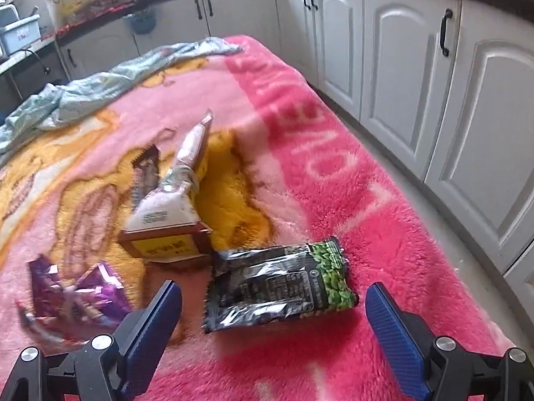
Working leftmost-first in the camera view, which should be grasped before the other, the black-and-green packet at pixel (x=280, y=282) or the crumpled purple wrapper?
The crumpled purple wrapper.
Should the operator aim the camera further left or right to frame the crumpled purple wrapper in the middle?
Left.
